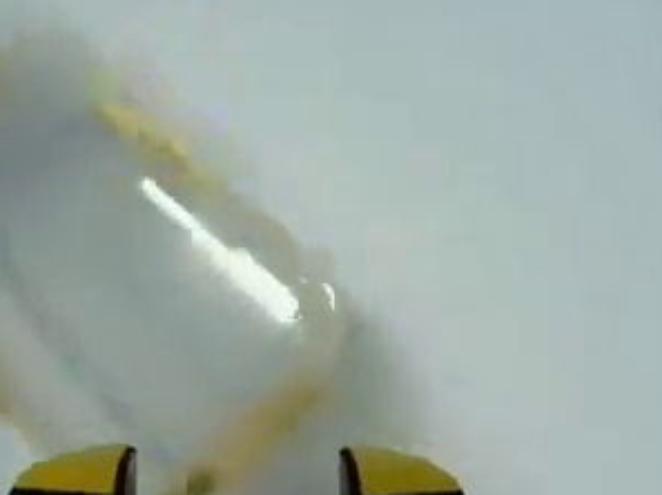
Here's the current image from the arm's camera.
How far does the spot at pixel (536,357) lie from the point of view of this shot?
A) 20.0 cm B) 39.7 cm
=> A
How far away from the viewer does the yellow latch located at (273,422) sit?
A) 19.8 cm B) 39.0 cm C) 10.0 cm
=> A
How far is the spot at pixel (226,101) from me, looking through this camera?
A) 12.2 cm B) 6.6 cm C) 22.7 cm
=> C
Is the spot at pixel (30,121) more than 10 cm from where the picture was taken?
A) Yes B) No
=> A
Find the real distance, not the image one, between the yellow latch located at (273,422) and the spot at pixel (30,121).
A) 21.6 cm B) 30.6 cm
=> A
